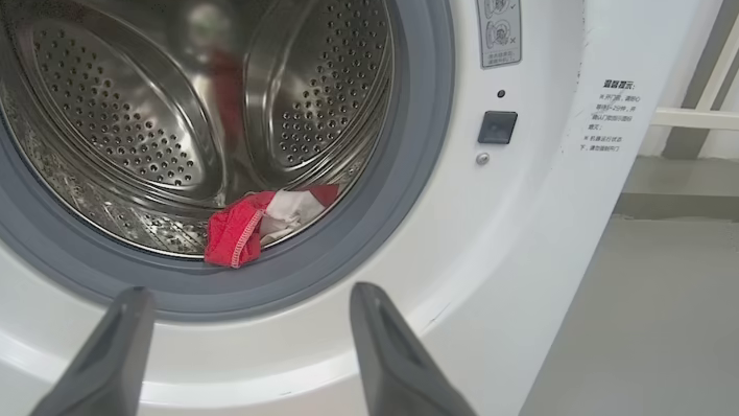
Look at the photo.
### Which is nearer to us in this shot, point 676,203 or point 51,193?
Point 51,193

### Which is nearer to us in this shot, point 602,111 or point 609,390?
Point 602,111

### the depth at point 501,269? No need to be exact.
~40 centimeters

### Depth to point 155,392, please. No need to be exact.
~39 centimeters

